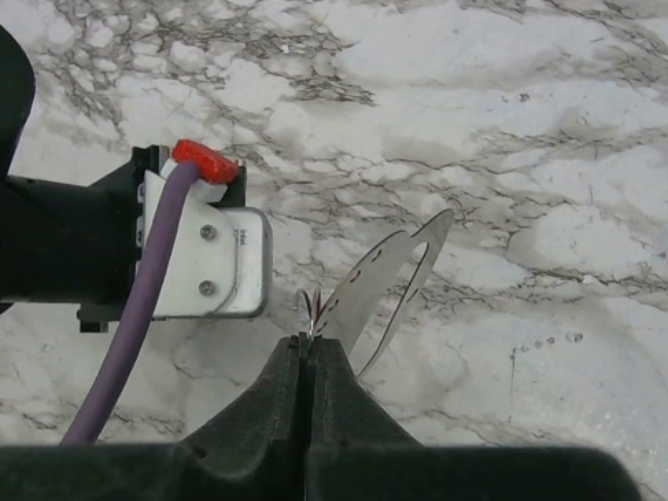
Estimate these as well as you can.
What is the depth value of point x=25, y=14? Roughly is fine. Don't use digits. five hundred four millimetres
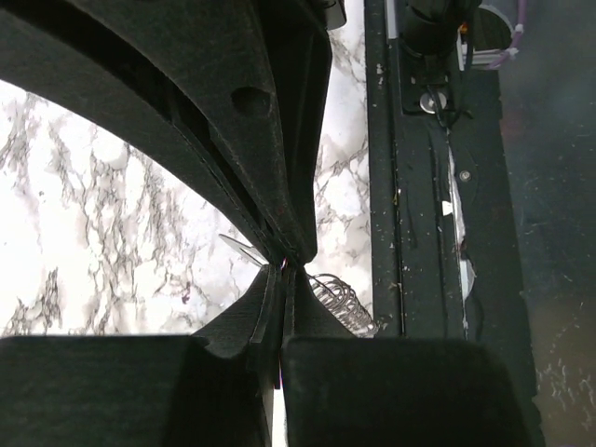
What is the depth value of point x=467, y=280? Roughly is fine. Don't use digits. three hundred eighty-four millimetres
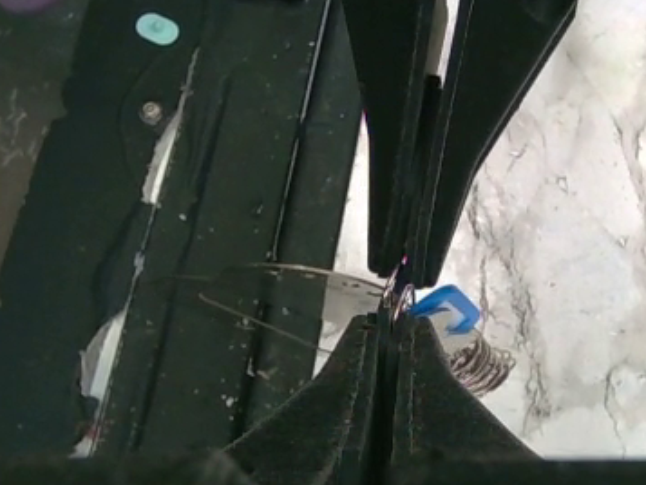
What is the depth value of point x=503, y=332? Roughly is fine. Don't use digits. three hundred fifty-two millimetres
